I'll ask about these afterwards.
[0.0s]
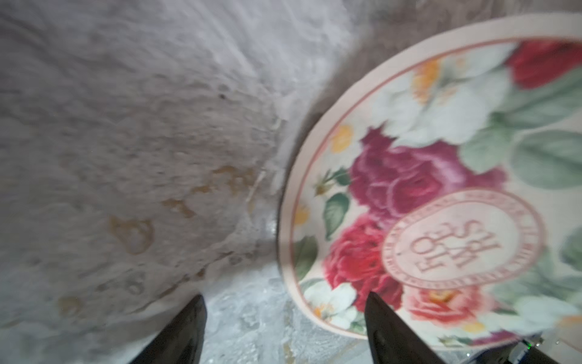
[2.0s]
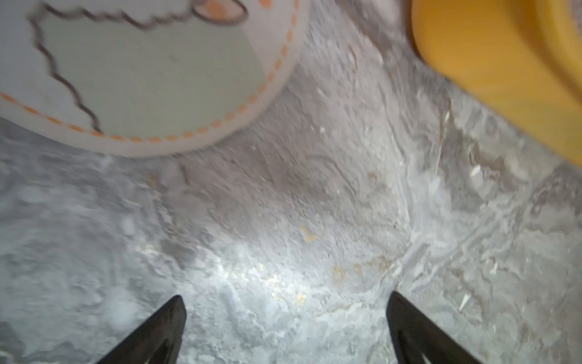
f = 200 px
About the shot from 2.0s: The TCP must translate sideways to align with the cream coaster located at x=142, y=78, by 0.069 metres to the left.
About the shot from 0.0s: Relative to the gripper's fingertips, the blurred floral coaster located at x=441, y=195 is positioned 0.078 metres to the right, 0.037 metres up and 0.027 metres forward.
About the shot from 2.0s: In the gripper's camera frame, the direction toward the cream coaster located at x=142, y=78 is up.
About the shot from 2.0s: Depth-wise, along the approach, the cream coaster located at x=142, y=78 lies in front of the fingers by 0.045 metres.
